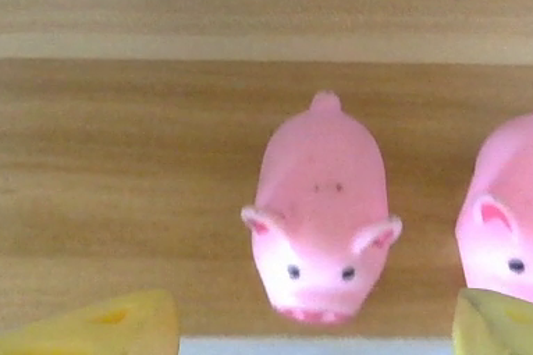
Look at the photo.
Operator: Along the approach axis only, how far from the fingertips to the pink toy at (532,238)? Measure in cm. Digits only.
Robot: 2.2
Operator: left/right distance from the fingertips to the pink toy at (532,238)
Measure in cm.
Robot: 4.5 right
